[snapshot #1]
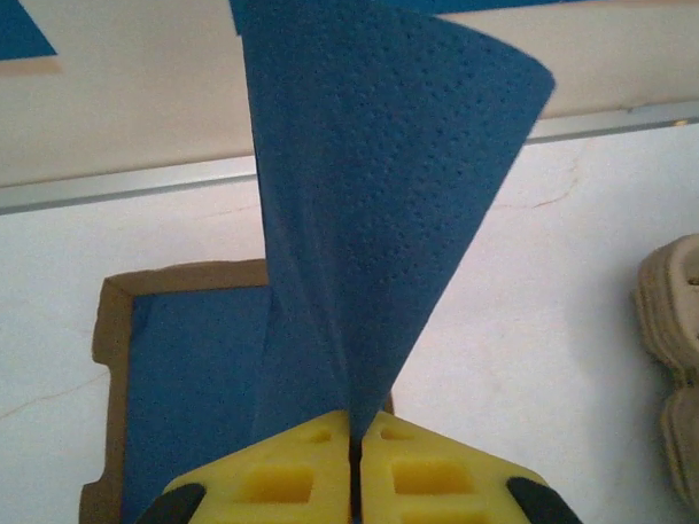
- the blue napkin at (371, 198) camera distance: 7.3 centimetres
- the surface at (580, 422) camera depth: 37.1 centimetres
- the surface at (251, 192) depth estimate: 42.4 centimetres
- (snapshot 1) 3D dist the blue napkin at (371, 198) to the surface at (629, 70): 49.3 centimetres
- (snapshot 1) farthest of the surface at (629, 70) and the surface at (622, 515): the surface at (629, 70)
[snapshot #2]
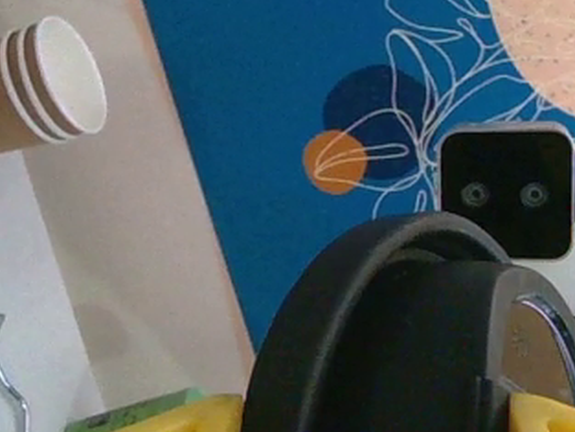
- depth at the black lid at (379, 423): 8.7 centimetres
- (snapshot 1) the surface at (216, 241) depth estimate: 40.6 centimetres
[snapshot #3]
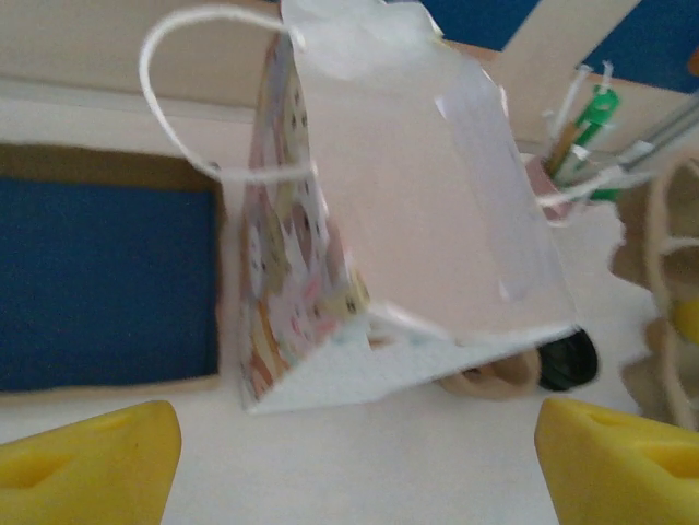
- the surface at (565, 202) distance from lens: 48.1 centimetres
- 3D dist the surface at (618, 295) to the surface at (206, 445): 57.2 centimetres
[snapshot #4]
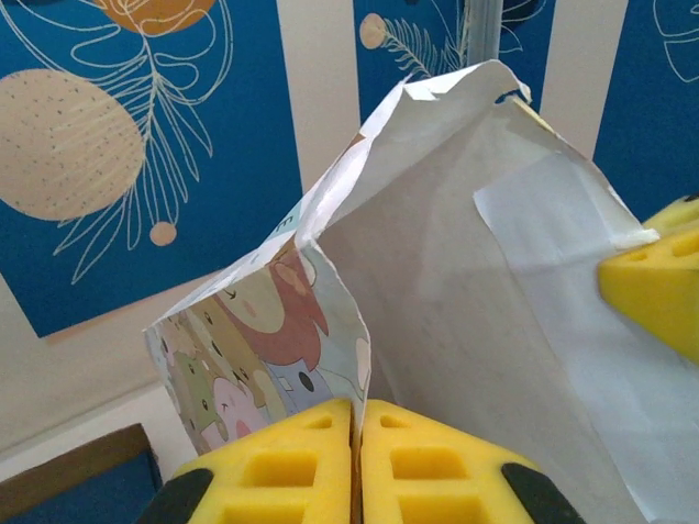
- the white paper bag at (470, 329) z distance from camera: 19.5 centimetres
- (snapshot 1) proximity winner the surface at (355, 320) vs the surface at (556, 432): the surface at (355, 320)
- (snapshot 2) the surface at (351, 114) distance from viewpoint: 68.9 centimetres
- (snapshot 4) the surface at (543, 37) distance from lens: 71.5 centimetres
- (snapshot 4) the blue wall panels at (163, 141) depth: 56.4 centimetres
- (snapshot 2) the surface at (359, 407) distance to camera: 8.9 centimetres
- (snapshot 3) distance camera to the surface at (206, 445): 36.3 centimetres
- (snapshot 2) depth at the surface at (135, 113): 72.2 centimetres
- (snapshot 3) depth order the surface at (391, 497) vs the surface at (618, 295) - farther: the surface at (618, 295)
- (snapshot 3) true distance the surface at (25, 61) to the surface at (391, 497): 57.7 centimetres
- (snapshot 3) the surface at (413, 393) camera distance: 44.5 centimetres
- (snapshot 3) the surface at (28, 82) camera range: 46.6 centimetres
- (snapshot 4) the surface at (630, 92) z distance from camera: 64.0 centimetres
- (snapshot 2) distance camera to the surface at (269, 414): 8.6 centimetres
